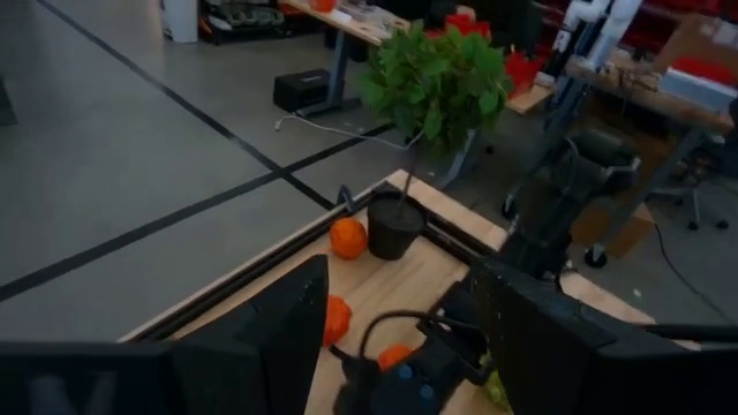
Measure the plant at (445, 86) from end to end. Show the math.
True size ≈ 20.1 cm
Opposite edges: (383, 41), (494, 122)
Apparent size = sqrt((494 - 383)^2 + (122 - 41)^2) = 137 px
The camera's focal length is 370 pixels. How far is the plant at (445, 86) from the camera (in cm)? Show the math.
Distance = focal length * true size / apparent size = 370 * 20.1 / 137 = 54.3 cm
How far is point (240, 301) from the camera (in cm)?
60.0
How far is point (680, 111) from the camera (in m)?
1.711
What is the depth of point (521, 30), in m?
2.065
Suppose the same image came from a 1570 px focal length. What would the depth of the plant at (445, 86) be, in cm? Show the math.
Distance = focal length * true size / apparent size = 1570 * 20.1 / 137 = 230.3 cm
